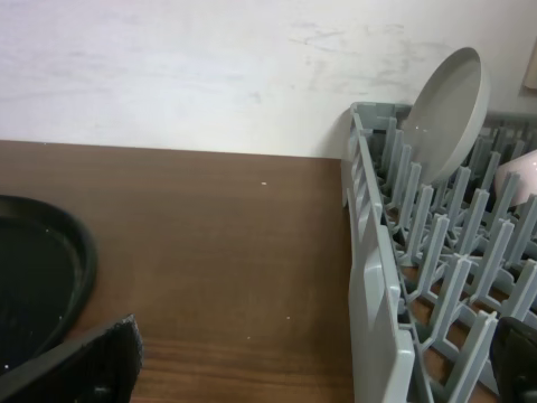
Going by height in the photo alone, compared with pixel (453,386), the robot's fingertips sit higher.
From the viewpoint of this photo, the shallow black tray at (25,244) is 14.8 inches away.
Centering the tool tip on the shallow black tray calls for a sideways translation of 11.8 inches to the left.
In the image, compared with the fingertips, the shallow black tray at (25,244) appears higher.
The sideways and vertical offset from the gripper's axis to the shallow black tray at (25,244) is 11.8 inches to the left and 5.0 inches down.
